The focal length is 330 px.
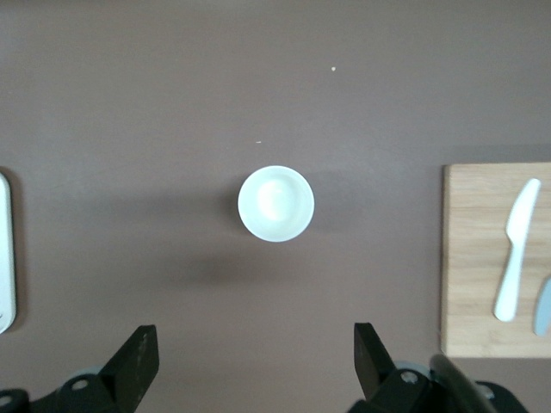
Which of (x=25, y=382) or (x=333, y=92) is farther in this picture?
(x=25, y=382)

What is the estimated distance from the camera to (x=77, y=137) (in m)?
0.414

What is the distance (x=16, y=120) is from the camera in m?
0.415

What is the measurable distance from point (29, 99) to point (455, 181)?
53.0 centimetres

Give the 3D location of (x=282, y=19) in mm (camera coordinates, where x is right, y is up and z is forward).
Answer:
(6, 226, 396)

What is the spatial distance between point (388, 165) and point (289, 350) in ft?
0.865

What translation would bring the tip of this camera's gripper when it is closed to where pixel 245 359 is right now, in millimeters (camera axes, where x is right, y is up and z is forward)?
(-30, -135, 263)

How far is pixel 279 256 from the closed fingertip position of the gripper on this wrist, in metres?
0.253

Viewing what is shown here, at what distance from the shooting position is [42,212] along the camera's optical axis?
1.385 feet

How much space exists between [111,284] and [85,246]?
0.192 ft

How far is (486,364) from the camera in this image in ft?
1.371

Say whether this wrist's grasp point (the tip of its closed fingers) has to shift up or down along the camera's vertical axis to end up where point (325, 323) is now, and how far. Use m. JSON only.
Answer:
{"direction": "down", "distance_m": 0.086}

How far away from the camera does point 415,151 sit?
1.319ft

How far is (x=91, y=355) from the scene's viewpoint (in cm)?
43.3

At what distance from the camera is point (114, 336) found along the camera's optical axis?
0.431 meters

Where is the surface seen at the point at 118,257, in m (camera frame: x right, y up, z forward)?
(-0.203, -0.064, 0.423)

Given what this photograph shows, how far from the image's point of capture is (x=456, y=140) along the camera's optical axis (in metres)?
0.400

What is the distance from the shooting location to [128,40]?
0.404 m

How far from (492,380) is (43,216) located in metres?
0.610

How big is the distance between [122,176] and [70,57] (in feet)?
0.525

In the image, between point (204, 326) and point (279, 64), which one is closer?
point (279, 64)

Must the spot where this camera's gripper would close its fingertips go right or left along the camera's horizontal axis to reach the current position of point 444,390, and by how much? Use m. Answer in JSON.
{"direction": "right", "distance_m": 0.063}

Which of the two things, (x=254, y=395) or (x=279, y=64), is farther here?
(x=254, y=395)

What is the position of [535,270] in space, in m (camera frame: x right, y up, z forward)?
(0.309, -0.075, 0.394)

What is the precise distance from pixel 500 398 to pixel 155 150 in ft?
1.328
